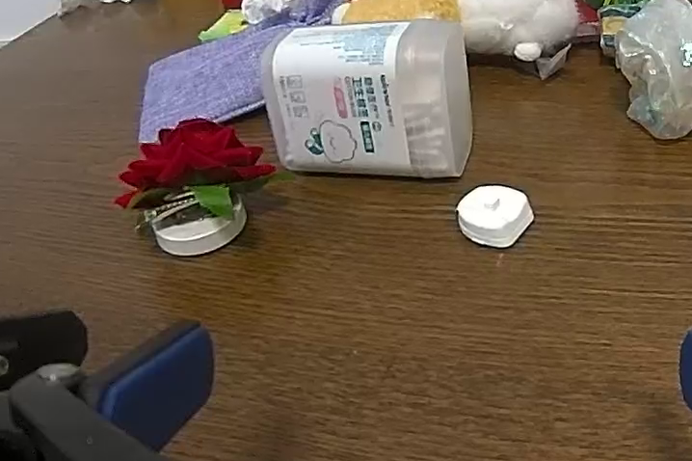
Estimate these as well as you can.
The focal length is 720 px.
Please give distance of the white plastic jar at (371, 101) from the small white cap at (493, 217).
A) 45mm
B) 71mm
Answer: B
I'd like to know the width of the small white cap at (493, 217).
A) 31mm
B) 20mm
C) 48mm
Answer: A
